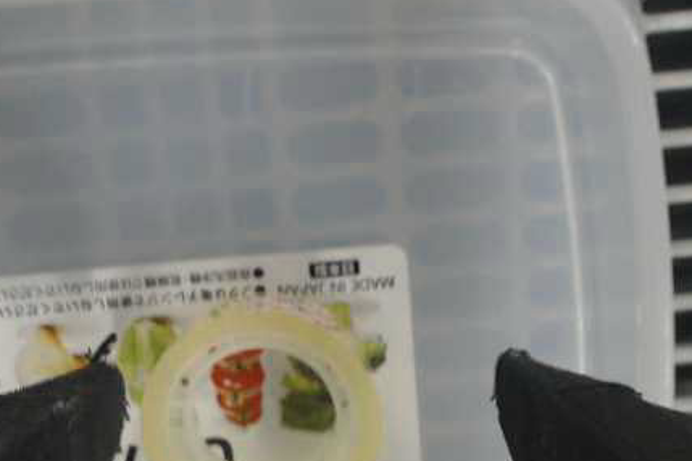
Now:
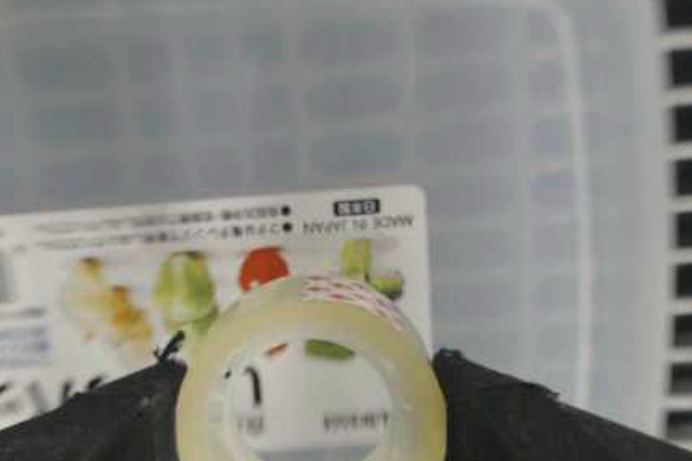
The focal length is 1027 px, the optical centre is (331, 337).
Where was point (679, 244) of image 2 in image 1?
[678, 289]
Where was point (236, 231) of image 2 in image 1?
[205, 295]
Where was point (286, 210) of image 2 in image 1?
[259, 272]
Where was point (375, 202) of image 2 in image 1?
[353, 263]
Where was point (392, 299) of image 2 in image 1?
[374, 363]
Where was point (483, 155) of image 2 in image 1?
[473, 207]
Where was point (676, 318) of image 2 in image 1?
[677, 367]
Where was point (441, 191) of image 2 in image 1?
[429, 246]
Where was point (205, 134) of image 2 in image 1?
[174, 189]
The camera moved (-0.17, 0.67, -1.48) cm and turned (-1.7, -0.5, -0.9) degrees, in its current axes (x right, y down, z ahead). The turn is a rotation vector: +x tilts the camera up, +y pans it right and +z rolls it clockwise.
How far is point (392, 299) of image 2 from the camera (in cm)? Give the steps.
Match in image 1: (374, 363)
Lens distortion: small
Without the rotation = (374, 363) rotated by (1.7, 0.5, 0.9) degrees = (383, 333)
Parallax in y = 333 - 299 = 34 px
Pixels from centre = 333 - 337 = -4 px
Depth = (focal length * move down - pixels from centre * move ahead) / parallax = (1027 * 0.67 - (-4) * (-1.48)) / 34 = (688.09 - 5.92) / 34 = 682.17 / 34 = 20.1 cm
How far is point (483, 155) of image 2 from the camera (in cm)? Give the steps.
Match in image 1: (473, 207)
Lens distortion: small
Without the rotation = (473, 207) rotated by (1.7, 0.5, 0.9) degrees = (485, 178)
Parallax in y = 178 - 155 = 23 px
Pixels from centre = 178 - 337 = -159 px
Depth = (focal length * move down - pixels from centre * move ahead) / parallax = (1027 * 0.67 - (-159) * (-1.48)) / 23 = (688.09 - 235.32) / 23 = 452.77 / 23 = 19.7 cm
